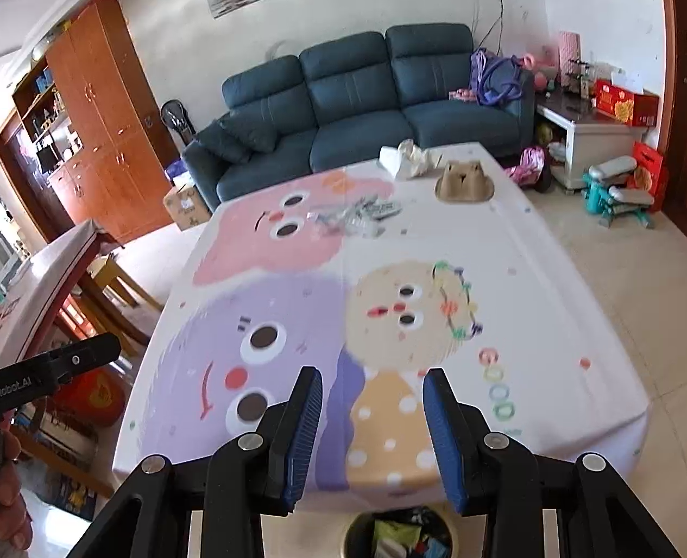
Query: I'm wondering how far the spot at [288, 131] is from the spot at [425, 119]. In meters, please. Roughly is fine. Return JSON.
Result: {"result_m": 1.0}
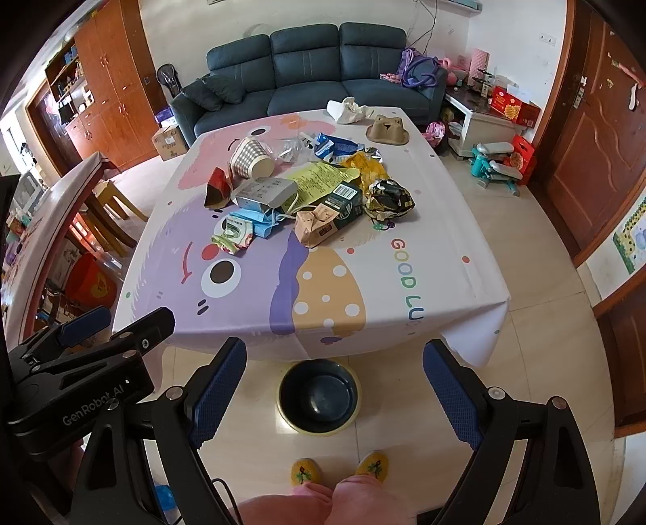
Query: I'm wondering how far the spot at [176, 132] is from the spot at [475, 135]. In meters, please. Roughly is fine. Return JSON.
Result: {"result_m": 2.6}
